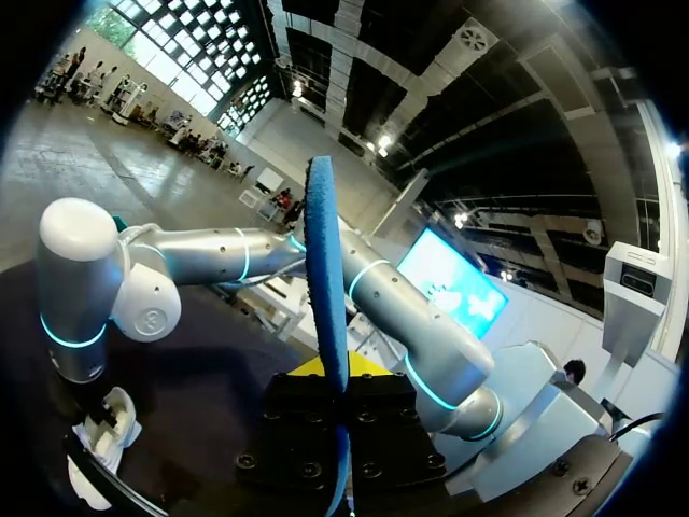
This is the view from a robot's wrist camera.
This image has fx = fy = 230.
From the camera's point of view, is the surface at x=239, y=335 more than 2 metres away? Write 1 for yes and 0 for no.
0

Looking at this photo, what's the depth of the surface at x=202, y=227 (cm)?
~333.8 centimetres

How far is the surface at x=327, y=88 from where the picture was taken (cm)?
~577.4 centimetres

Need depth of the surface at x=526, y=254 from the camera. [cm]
~565.7 centimetres

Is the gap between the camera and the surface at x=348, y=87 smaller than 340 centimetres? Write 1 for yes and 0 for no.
0

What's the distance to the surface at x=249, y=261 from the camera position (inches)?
~14.9 inches

